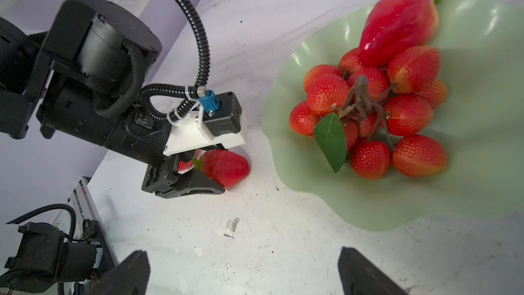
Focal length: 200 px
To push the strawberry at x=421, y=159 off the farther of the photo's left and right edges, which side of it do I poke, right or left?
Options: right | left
right
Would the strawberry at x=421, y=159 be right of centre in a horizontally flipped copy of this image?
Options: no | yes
no
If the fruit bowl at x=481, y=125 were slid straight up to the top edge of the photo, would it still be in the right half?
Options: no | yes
yes
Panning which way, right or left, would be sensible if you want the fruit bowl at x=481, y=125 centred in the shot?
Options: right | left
right
